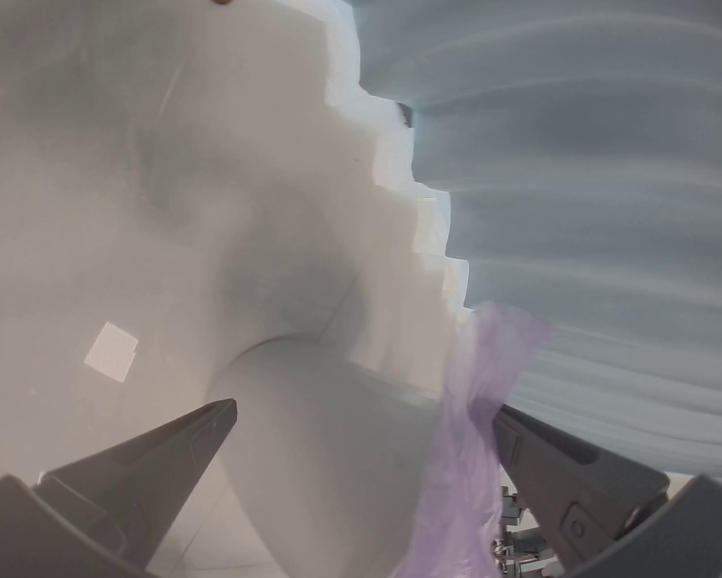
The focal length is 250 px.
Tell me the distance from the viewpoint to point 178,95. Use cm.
16.0
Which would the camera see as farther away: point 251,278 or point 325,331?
point 325,331
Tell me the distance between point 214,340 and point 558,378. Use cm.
104.1
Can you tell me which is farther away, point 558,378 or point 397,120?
point 558,378
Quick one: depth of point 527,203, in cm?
39.4
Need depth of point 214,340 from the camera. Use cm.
23.2
